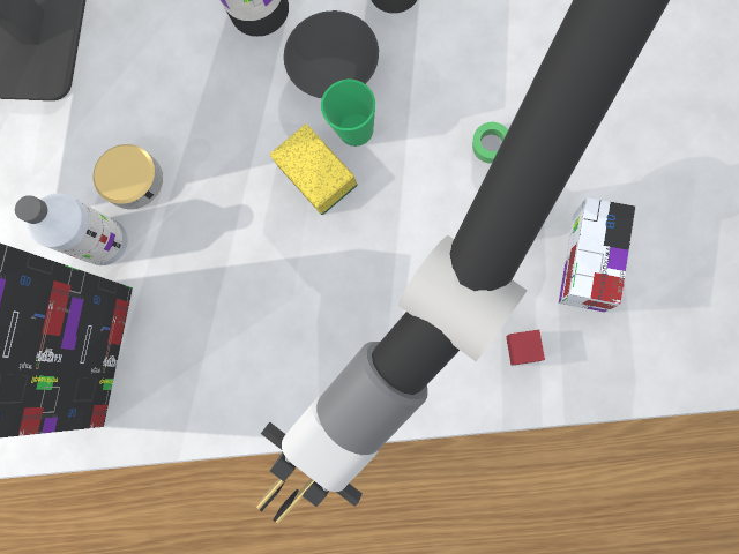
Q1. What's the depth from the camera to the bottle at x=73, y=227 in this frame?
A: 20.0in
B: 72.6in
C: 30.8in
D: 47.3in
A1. C

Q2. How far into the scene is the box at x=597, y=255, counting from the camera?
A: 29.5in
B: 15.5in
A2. A

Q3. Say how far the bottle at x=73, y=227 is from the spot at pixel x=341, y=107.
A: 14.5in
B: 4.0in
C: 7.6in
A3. A

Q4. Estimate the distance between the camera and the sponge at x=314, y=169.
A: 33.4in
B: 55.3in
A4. A

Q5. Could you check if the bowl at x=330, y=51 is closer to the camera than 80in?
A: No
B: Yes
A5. B

